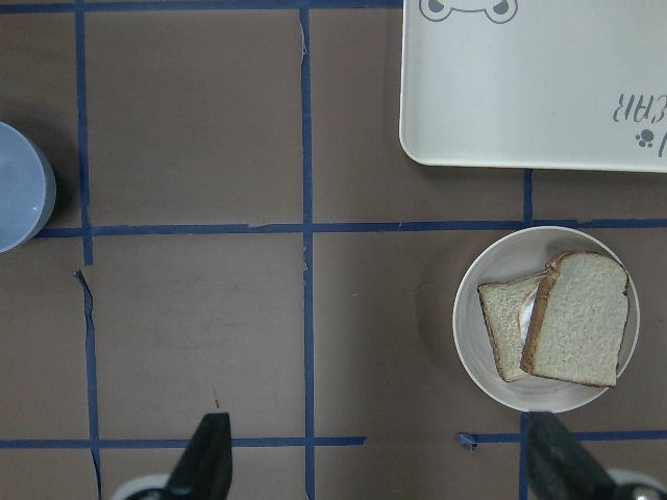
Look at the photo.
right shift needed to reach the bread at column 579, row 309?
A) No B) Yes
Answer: B) Yes
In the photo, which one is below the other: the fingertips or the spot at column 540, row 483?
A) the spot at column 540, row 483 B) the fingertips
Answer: A) the spot at column 540, row 483
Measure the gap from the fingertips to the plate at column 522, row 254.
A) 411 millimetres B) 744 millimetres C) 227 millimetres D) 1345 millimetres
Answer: A) 411 millimetres
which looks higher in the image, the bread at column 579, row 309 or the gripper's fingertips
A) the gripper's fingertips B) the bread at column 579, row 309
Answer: B) the bread at column 579, row 309
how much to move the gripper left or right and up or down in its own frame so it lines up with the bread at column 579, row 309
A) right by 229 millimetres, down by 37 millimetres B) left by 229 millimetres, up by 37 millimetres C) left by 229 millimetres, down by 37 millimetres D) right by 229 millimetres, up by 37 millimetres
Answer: A) right by 229 millimetres, down by 37 millimetres
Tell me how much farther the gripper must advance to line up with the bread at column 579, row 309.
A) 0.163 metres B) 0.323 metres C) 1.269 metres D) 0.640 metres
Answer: B) 0.323 metres
